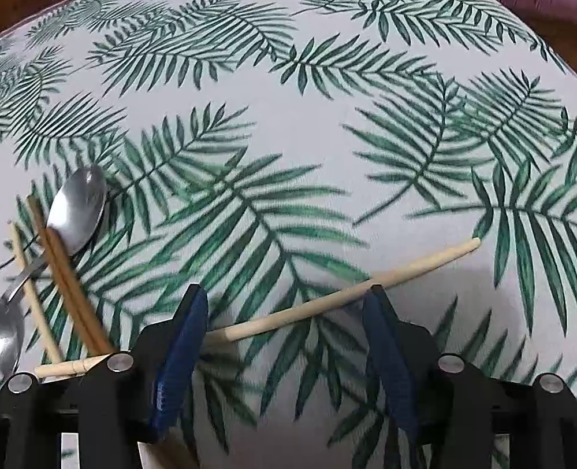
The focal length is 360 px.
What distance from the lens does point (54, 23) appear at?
377 millimetres

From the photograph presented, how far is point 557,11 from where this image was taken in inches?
19.28

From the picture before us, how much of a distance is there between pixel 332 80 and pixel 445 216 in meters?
0.111

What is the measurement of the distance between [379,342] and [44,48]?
18.53 inches

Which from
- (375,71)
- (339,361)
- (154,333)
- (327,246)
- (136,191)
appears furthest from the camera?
(375,71)

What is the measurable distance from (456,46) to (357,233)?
18.0cm

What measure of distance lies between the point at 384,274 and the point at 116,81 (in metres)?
0.238

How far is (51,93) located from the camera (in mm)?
248

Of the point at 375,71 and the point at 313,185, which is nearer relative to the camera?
the point at 313,185

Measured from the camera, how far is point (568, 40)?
1.770 ft

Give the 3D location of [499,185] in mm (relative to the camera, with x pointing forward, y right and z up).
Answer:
(150, 103, 22)

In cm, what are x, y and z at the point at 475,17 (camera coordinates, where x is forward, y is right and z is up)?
(24.0, 16.8, 18.8)

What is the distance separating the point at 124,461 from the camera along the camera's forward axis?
1.98 inches

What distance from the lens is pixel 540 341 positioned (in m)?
0.111

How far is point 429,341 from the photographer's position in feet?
0.294

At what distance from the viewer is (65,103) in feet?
0.763

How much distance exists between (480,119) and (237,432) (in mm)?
195

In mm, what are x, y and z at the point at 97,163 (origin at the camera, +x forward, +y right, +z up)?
(188, -114, 40)

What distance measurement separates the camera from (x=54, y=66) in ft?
0.920

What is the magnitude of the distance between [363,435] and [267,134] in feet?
0.485

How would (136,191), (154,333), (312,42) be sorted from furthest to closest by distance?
1. (312,42)
2. (136,191)
3. (154,333)

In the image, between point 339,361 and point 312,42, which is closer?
point 339,361

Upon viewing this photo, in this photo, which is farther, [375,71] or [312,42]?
[312,42]
